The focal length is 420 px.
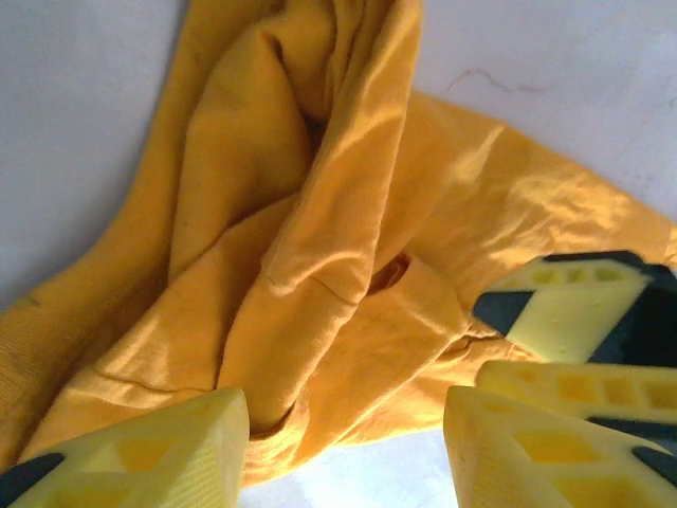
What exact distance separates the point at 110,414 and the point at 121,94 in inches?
4.00

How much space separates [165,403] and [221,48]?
0.123 m

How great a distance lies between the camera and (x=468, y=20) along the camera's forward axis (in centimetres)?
18.4

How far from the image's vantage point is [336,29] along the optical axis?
0.391ft

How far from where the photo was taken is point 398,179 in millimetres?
183

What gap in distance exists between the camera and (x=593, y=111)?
0.276 meters

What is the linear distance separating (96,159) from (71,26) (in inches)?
1.39

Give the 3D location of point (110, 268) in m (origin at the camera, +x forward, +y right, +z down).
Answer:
(0.134, -0.074, 0.005)

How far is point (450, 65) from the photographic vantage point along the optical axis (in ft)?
0.620

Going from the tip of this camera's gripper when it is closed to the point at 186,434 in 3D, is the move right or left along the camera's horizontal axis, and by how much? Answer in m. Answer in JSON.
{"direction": "left", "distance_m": 0.027}

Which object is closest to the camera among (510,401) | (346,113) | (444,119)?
(510,401)

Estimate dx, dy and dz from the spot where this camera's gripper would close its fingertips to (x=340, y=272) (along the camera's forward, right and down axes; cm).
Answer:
(4.1, -0.1, -2.9)

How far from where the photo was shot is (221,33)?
127 millimetres

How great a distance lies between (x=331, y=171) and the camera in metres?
0.118

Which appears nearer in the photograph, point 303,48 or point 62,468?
point 62,468

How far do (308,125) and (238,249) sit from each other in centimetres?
4.9

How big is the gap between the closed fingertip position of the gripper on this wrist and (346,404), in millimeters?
112

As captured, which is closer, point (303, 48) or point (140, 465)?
point (140, 465)

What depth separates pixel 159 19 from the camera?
11.9cm

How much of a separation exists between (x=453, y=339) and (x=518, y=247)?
0.096 metres

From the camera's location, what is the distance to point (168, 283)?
0.140 metres

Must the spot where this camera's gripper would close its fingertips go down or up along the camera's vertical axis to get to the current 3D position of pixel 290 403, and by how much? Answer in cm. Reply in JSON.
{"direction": "down", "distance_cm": 2.3}

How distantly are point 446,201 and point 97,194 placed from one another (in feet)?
0.516

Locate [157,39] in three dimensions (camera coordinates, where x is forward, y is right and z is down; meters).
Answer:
(0.121, -0.053, -0.063)

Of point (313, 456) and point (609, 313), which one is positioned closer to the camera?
point (609, 313)

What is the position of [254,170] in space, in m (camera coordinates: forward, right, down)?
(0.138, -0.028, -0.027)

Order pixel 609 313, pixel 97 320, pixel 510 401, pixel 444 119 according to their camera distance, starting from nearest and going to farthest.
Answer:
pixel 510 401 < pixel 97 320 < pixel 609 313 < pixel 444 119
